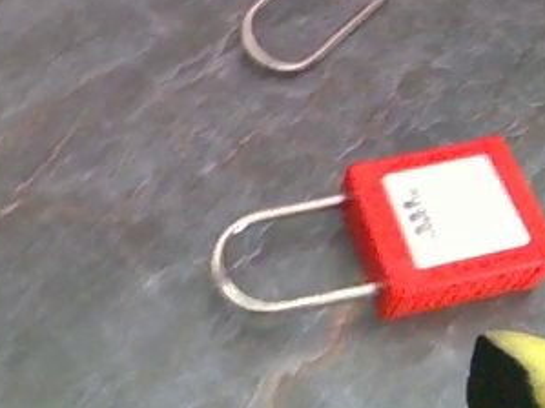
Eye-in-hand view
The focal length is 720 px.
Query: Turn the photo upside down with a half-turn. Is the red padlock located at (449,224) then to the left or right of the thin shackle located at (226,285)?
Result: Left
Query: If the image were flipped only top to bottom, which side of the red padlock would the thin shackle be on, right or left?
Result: Left
